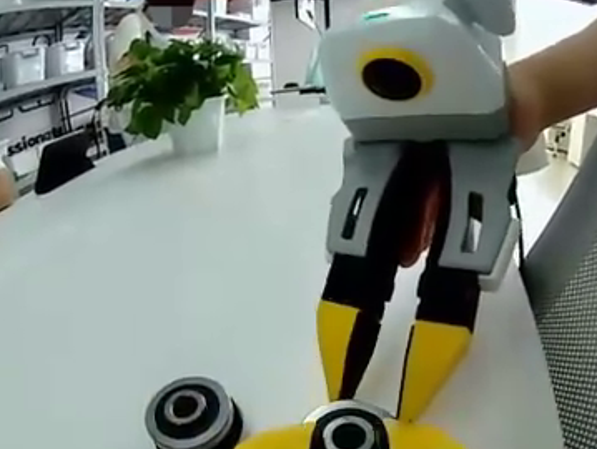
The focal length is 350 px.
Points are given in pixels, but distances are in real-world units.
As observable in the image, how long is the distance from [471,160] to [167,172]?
651 millimetres

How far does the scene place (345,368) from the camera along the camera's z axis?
14.2 centimetres

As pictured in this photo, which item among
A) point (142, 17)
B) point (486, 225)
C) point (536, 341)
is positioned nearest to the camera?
point (486, 225)

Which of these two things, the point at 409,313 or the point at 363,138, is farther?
the point at 409,313

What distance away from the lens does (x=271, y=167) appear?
59.2cm

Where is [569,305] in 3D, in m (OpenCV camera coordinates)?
(0.168, 0.047, 0.168)

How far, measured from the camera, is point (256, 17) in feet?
13.398

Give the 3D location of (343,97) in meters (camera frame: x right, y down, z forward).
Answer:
(0.017, -0.055, 0.143)

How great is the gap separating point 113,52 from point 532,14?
5.699m

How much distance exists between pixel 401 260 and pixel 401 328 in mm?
46

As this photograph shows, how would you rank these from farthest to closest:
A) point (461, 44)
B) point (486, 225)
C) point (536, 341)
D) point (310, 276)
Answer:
point (310, 276), point (536, 341), point (486, 225), point (461, 44)

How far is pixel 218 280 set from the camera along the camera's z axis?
271mm

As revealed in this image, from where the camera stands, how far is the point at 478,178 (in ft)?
0.442

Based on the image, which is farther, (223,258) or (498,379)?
(223,258)

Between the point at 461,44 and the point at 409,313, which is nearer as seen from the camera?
the point at 461,44

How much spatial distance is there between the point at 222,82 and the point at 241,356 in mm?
698

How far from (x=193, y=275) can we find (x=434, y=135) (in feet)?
0.710

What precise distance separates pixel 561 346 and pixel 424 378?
0.116m

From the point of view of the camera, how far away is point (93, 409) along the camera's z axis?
0.156m

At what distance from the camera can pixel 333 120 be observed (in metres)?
1.136

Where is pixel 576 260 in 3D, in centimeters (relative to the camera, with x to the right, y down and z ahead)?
(18.2, 1.9, 17.9)

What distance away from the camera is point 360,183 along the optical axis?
17.0cm

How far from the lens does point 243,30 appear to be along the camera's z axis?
4.286 metres
